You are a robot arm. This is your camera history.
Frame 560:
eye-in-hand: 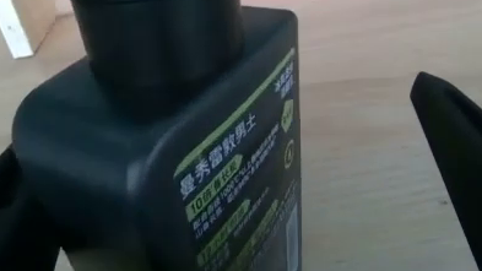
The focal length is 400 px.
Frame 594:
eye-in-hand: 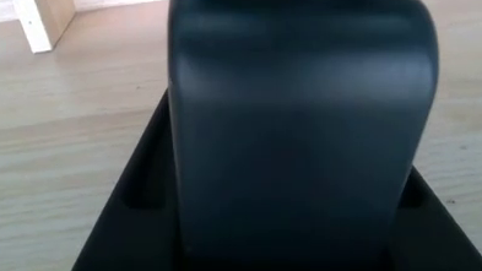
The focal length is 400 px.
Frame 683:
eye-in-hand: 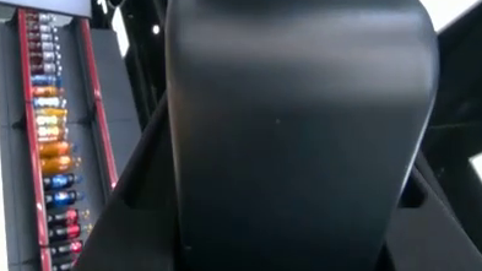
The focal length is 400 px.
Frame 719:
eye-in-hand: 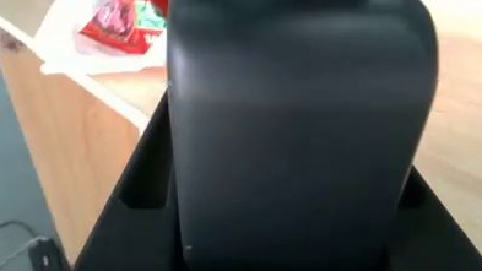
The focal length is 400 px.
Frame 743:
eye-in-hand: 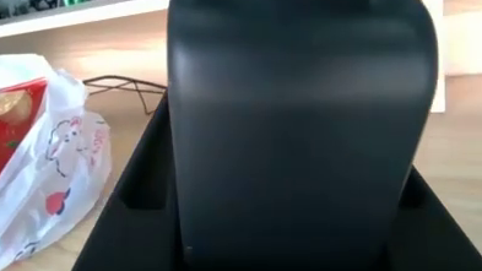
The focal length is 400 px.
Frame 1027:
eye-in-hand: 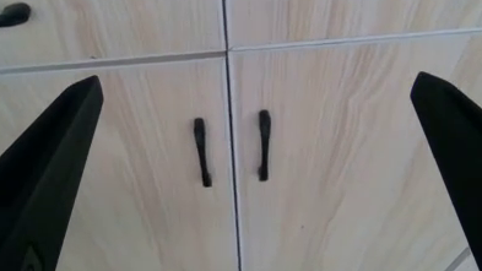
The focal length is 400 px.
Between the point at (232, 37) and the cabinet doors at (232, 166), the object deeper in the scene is the cabinet doors at (232, 166).
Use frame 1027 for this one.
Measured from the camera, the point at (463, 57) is 48.3 centimeters away.
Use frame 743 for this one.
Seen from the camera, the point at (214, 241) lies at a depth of 7.2 centimeters.
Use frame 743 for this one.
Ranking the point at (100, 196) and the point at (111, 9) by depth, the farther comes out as the point at (111, 9).
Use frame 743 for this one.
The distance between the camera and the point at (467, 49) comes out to 48.8 centimeters.
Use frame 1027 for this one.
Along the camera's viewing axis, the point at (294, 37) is 41.9 centimeters out.
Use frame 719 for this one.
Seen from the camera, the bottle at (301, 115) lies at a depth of 5.7 centimeters.
